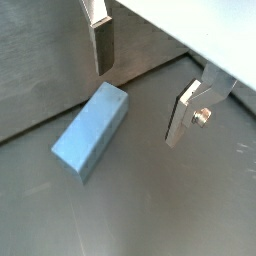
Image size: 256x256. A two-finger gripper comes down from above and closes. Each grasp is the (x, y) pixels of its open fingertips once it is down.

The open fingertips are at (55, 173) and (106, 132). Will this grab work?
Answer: No

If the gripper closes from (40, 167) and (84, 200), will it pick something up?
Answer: No

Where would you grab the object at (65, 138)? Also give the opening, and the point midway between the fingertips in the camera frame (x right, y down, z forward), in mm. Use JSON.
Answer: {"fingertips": [[69, 122], [120, 150]], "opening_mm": 77, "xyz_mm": [-40, 6, 201]}

